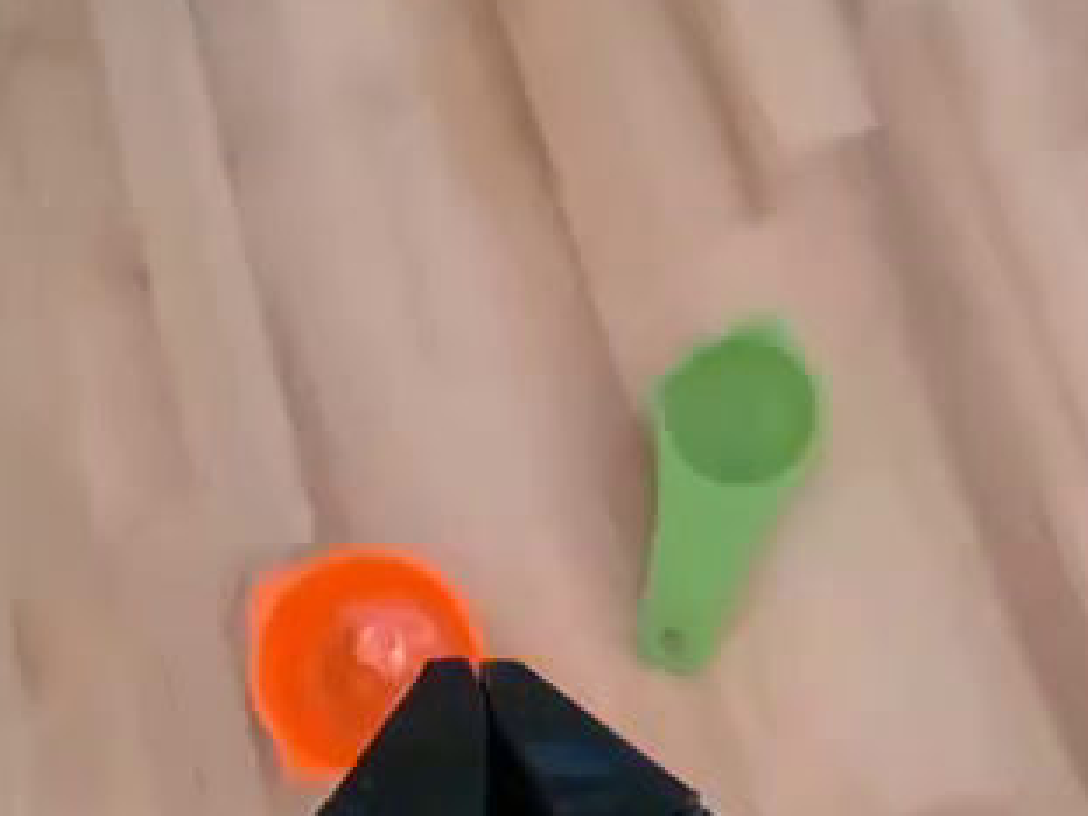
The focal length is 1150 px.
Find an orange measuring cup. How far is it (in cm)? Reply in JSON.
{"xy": [358, 611], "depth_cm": 43.7}
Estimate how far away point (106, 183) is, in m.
0.53
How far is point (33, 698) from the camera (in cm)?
48.5
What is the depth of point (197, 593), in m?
0.48
